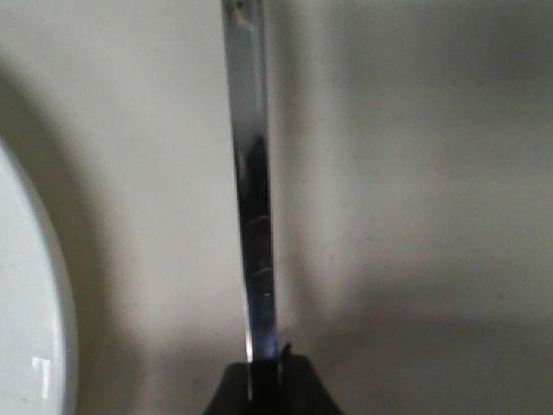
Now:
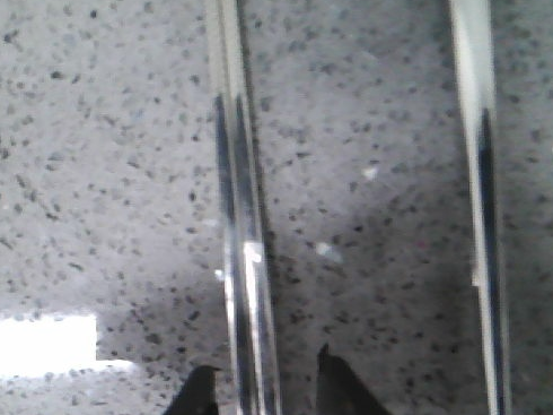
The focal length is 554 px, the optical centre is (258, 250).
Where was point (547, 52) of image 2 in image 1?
out of view
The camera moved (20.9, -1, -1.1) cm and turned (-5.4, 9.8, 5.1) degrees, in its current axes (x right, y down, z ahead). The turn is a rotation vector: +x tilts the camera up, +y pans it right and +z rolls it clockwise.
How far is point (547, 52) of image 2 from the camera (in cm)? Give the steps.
In image 1: out of view, so can't triangulate
Depth ≈ 13.3 cm
